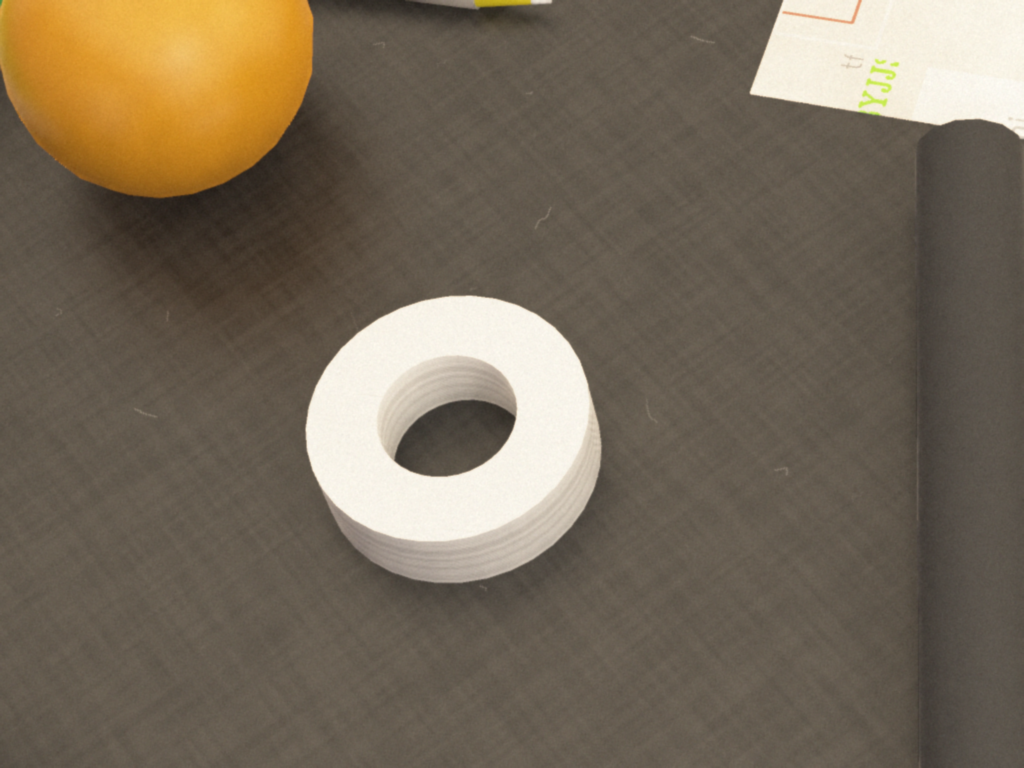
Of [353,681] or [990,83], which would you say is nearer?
[353,681]

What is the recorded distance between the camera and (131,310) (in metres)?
0.676

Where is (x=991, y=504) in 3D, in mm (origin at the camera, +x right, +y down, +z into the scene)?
(100, 25, 580)

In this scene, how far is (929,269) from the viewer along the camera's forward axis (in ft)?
2.027

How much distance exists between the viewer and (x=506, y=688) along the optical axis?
604 millimetres

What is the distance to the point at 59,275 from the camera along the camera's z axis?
2.250 ft

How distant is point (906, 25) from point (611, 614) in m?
0.173

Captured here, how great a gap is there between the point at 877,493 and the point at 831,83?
0.116 meters

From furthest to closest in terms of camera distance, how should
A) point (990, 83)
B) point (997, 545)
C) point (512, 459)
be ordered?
point (990, 83), point (512, 459), point (997, 545)

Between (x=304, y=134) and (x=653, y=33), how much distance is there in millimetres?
91

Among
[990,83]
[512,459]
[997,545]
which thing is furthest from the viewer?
[990,83]

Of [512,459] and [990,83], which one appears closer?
[512,459]

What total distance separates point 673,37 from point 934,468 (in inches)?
6.10

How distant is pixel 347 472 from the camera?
618 millimetres

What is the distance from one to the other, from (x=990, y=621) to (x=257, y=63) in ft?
0.708

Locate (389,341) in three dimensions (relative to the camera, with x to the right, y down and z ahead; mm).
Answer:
(-28, -10, 635)

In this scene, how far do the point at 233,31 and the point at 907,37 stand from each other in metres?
0.165

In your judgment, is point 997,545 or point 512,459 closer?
point 997,545

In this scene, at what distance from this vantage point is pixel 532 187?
67.6 cm

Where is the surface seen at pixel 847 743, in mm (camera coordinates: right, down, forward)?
(70, 75, 584)

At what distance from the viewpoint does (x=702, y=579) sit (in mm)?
610

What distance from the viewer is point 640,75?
2.260ft

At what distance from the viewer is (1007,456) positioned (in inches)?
23.11
